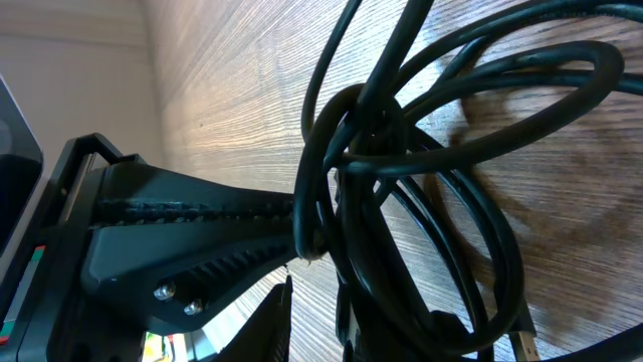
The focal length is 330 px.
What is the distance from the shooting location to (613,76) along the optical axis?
89 mm

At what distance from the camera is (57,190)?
0.407 ft

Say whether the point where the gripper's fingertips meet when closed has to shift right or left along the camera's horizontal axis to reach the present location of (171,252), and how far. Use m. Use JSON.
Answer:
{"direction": "left", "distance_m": 0.046}

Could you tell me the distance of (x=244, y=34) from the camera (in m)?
0.328

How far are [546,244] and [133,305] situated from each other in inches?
6.08

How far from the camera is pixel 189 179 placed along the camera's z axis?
0.399 feet

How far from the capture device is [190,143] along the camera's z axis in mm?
576

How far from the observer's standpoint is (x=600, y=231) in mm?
113

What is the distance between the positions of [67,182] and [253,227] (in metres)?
0.081

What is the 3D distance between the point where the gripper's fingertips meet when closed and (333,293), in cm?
17.7

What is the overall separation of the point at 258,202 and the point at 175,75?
57.6cm

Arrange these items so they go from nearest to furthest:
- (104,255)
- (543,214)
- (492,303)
(104,255) → (543,214) → (492,303)

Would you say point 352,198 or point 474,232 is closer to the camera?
point 352,198

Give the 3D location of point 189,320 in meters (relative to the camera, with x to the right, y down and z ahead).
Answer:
(-0.051, 0.056, 0.129)

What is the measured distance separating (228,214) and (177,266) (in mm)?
24

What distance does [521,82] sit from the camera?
0.123m

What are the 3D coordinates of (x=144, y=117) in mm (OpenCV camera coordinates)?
(-427, -155, 794)

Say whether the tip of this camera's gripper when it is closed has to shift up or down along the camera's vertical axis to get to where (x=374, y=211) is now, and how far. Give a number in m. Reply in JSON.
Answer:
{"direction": "up", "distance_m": 0.025}

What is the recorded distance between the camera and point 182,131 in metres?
0.614

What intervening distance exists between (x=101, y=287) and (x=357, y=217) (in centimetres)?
7.9

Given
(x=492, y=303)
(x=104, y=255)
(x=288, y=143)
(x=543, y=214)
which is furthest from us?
(x=288, y=143)

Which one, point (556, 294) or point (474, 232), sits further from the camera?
point (474, 232)

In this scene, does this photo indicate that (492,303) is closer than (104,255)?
No

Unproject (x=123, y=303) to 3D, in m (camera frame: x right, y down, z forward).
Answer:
(-0.064, 0.040, 0.106)

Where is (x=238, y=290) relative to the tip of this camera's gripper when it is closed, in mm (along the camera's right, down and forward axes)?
(-32, 10, 38)

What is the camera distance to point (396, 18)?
17.1cm

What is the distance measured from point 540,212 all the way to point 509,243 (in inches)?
0.67
